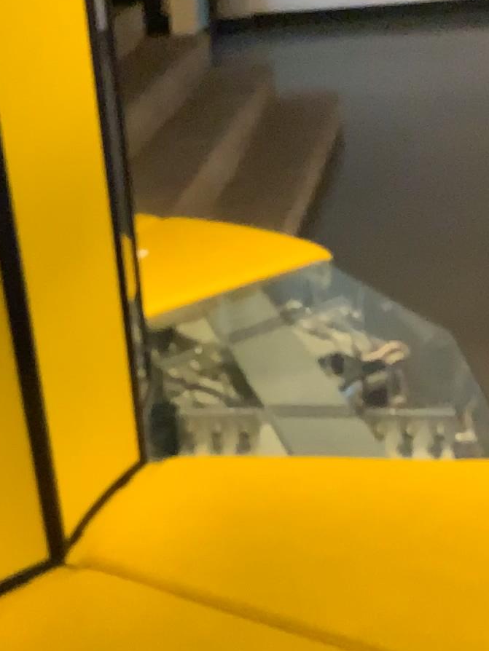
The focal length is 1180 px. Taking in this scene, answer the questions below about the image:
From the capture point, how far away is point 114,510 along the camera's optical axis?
5.36 feet

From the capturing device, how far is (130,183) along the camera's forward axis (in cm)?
386

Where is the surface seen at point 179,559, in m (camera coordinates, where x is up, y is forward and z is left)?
(-0.30, 1.51, 0.08)

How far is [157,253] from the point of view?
8.59ft

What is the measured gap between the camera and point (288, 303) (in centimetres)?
247

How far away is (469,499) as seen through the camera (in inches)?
61.5

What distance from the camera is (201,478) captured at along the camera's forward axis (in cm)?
169

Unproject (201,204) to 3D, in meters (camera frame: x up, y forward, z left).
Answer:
(0.41, 4.05, 0.15)

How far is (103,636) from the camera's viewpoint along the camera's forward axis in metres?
1.37

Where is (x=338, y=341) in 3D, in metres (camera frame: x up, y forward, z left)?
(-0.03, 2.30, -0.18)

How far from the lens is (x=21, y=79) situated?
1407mm

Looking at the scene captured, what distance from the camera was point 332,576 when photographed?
57.1 inches
